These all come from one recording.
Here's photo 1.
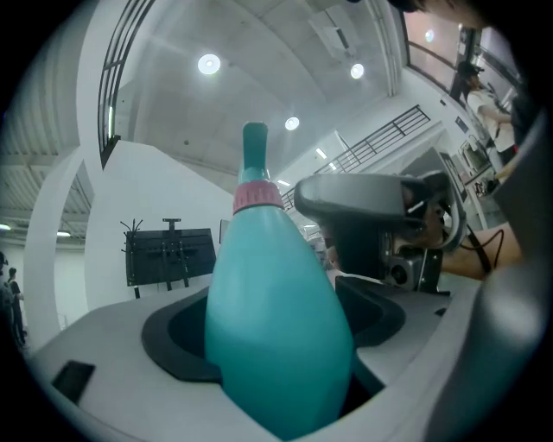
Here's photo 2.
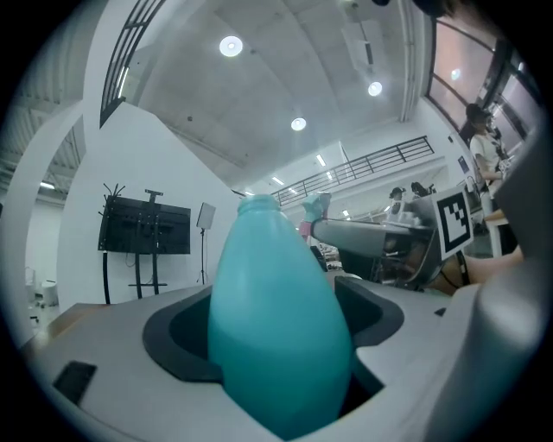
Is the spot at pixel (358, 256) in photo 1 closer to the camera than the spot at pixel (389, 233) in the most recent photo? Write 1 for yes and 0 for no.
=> 1
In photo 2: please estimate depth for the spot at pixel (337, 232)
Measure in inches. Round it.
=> around 5 inches
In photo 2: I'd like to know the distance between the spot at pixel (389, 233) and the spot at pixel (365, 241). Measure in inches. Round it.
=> around 1 inch
